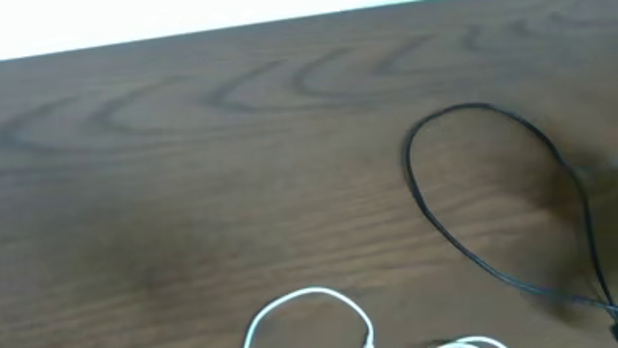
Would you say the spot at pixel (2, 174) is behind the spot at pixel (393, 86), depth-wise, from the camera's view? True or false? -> false
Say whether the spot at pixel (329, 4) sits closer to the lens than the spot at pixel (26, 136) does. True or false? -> false
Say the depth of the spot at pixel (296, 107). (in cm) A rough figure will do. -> 56 centimetres
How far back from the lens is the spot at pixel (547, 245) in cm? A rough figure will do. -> 50 centimetres
